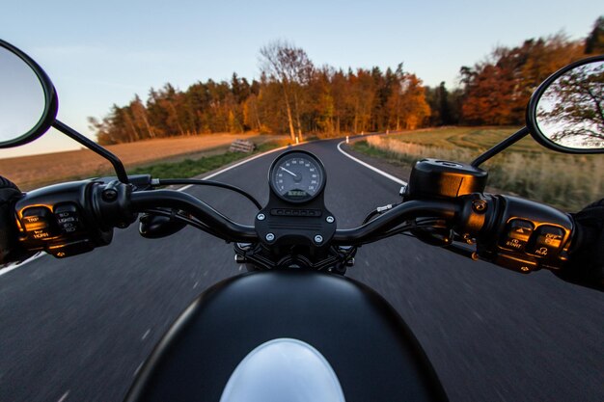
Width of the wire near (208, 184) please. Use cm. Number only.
0.8

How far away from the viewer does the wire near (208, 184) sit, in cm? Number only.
53.5

